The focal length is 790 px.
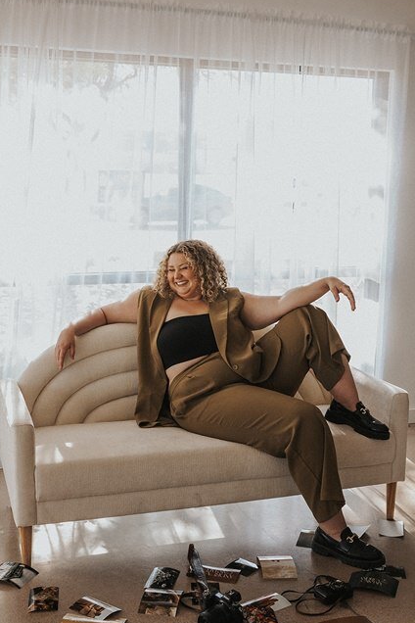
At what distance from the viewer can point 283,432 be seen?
10.5 feet

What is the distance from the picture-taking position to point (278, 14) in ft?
14.6

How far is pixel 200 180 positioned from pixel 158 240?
1.36 feet

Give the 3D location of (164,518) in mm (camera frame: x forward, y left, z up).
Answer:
(3617, 196, -953)

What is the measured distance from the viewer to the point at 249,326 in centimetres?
380

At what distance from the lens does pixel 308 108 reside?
459 centimetres

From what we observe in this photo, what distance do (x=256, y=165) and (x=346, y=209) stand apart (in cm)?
64

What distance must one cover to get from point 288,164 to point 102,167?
1.09 metres

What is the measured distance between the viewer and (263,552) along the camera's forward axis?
10.8ft

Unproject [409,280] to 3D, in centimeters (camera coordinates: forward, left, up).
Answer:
(501, -127, 19)

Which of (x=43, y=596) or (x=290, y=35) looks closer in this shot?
(x=43, y=596)

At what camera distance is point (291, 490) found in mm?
3311

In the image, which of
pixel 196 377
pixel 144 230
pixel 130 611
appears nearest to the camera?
pixel 130 611

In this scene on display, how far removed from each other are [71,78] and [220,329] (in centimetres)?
159

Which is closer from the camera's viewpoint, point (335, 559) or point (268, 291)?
point (335, 559)

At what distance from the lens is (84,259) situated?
4271 mm

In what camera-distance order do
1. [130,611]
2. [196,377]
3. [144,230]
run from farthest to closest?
1. [144,230]
2. [196,377]
3. [130,611]

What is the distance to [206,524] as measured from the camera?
141 inches

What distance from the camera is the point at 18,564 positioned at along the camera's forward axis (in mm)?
3082

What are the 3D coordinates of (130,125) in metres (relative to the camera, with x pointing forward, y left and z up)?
(4.26, 0.41, 0.99)

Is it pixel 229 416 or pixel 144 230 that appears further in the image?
pixel 144 230

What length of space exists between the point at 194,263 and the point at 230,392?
65 cm

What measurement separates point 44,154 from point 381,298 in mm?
2198
